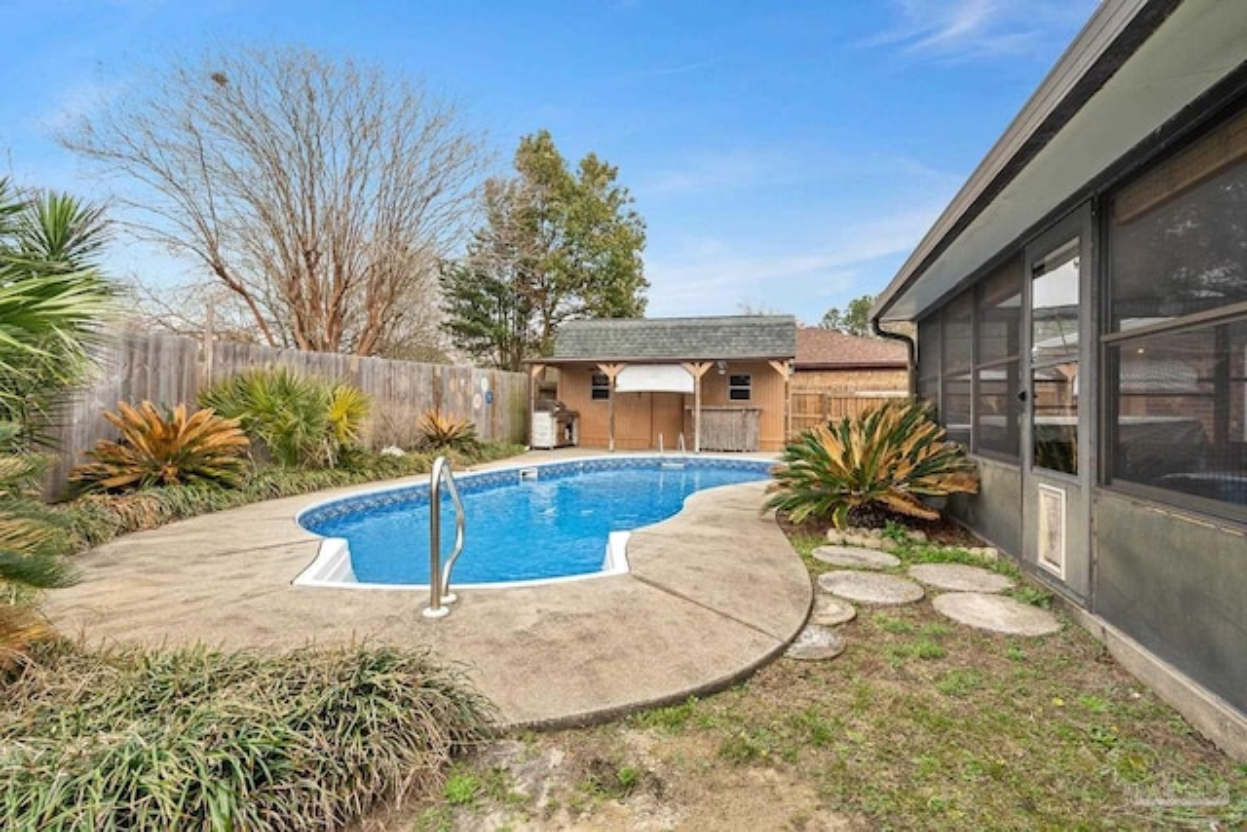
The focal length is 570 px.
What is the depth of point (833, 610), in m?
3.402
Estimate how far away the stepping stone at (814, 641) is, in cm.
294.3
